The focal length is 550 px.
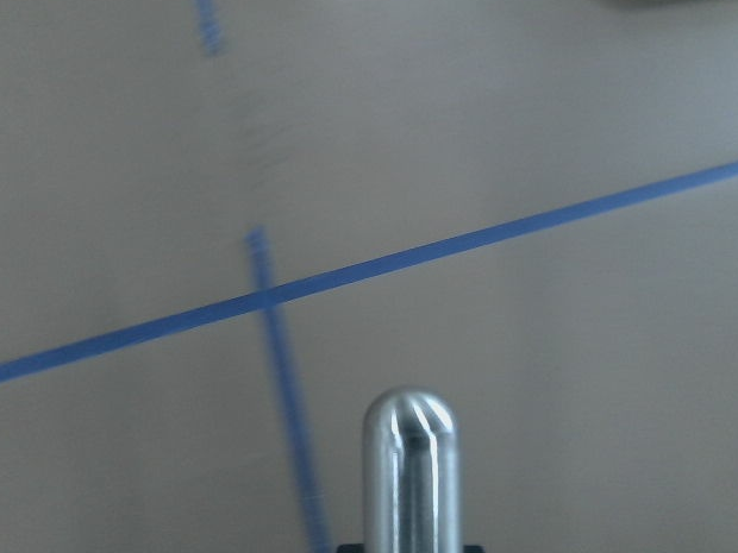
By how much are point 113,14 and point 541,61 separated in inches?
9.66

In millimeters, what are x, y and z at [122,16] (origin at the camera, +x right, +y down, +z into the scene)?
(-134, -142, 302)

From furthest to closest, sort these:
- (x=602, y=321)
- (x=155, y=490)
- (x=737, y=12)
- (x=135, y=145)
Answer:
1. (x=737, y=12)
2. (x=602, y=321)
3. (x=135, y=145)
4. (x=155, y=490)

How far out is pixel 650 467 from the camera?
0.32 m

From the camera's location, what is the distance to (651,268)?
0.33 meters

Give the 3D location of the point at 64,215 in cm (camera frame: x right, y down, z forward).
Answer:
(-15.6, -3.1, 28.6)

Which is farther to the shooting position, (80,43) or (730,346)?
(730,346)

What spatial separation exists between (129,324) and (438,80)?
0.716ft

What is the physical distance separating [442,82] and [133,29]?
173 mm

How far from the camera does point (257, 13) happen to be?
31.2 cm

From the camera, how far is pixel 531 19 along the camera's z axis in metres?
0.34

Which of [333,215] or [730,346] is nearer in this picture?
[333,215]

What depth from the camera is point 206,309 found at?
0.949ft

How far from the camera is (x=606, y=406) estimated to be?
319 mm

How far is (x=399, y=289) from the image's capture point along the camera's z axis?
307 mm

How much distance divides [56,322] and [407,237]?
7.37 inches

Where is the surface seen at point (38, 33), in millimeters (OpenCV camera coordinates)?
(-176, -129, 295)

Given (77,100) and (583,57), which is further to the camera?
(583,57)

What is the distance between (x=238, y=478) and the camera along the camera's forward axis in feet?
0.92

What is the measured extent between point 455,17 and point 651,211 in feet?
0.55

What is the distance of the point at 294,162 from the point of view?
0.31 m

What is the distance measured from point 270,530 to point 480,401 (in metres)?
0.13

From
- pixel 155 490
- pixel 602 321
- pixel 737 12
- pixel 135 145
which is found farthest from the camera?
pixel 737 12
